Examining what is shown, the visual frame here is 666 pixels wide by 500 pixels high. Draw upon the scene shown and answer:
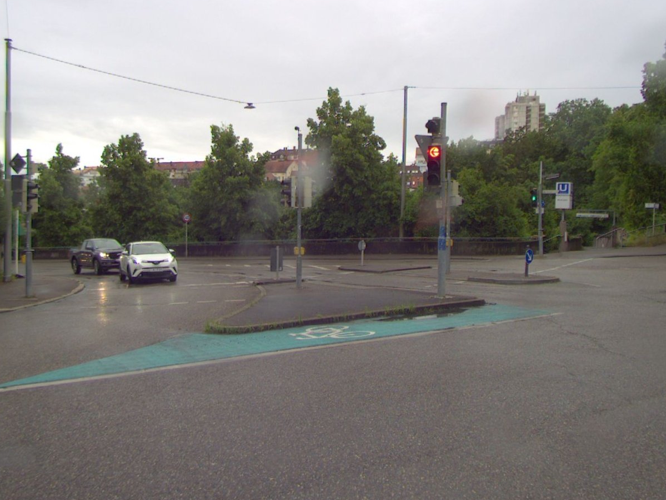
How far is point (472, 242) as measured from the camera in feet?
99.2

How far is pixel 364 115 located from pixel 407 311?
88.4 ft

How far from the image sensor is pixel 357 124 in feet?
110

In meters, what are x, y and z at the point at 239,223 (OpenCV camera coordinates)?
(-6.80, -1.79, 38.92)

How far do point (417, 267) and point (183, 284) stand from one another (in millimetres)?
8265

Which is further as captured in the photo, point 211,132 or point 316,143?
point 211,132

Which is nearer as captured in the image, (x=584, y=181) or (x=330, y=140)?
(x=330, y=140)

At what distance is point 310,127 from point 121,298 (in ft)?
76.6

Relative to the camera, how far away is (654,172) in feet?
109

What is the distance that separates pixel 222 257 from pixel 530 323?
25.2 m

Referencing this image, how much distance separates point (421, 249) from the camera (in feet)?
102

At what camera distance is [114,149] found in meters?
43.2

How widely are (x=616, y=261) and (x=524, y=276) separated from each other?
736 centimetres

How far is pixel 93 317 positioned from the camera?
9919mm

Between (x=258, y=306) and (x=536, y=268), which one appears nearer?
(x=258, y=306)

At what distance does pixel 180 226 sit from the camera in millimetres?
41490

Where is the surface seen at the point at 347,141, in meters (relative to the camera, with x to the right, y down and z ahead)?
(0.79, -6.26, 32.91)

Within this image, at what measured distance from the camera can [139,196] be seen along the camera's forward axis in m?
42.8

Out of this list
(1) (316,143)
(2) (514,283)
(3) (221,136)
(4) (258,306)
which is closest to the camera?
(4) (258,306)

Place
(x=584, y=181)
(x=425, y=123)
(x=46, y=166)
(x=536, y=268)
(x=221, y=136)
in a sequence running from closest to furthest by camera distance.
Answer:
(x=425, y=123) → (x=536, y=268) → (x=221, y=136) → (x=46, y=166) → (x=584, y=181)

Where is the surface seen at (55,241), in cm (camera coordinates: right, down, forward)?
(-2511, -69, 4711)

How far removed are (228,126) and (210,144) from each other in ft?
6.44

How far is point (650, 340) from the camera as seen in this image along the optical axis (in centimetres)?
779
